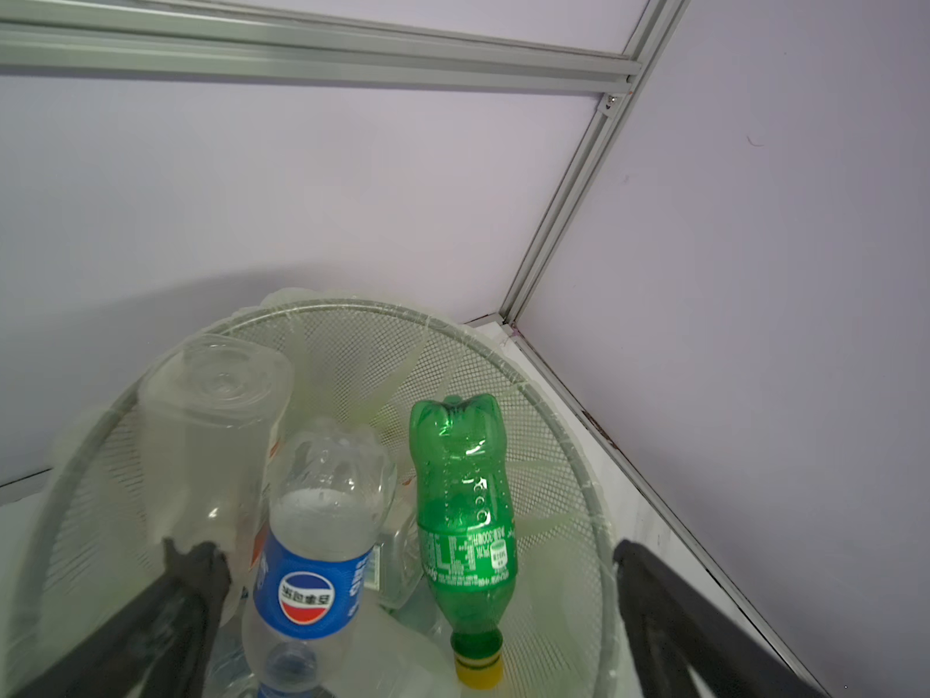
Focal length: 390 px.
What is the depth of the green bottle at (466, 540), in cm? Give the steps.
True size ≈ 5.6 cm
Edges: (420, 545), (515, 535)
Apparent size = √((515 - 420)² + (545 - 535)²) = 96 px
Depth = focal length · true size / apparent size = 390 · 5.6 / 96 = 22.8 cm
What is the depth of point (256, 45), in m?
0.266
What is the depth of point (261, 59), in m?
0.266
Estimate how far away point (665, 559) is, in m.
0.515
